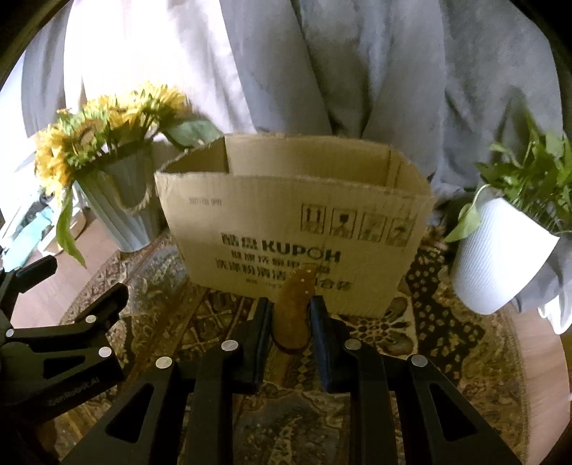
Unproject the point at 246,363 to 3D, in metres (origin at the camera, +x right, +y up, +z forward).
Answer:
(-0.015, -0.041, 0.068)

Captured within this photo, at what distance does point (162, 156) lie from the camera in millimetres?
302

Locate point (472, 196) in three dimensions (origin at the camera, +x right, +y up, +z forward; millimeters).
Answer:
(333, 90, 294)

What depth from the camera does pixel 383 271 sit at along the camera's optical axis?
0.560 feet

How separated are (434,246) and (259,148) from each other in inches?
12.01

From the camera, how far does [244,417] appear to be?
14.5 cm

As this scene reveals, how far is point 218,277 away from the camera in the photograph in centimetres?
23.0

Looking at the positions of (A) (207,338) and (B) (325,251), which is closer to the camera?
(B) (325,251)

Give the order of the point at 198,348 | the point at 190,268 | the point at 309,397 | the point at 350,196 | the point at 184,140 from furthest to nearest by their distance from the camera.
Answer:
the point at 184,140, the point at 190,268, the point at 198,348, the point at 309,397, the point at 350,196

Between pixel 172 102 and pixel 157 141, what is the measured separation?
0.258ft

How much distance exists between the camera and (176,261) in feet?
0.961

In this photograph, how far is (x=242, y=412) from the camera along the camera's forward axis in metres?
0.148

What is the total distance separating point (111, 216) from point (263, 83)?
29.8 cm

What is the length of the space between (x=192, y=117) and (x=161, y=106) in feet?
0.227

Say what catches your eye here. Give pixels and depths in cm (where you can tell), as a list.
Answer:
- white pot [497,258]
- open brown cardboard box [293,229]: 16.4 cm

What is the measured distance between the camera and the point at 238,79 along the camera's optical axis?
1.013 feet

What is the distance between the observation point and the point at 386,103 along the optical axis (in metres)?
0.211

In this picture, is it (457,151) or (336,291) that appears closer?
(336,291)
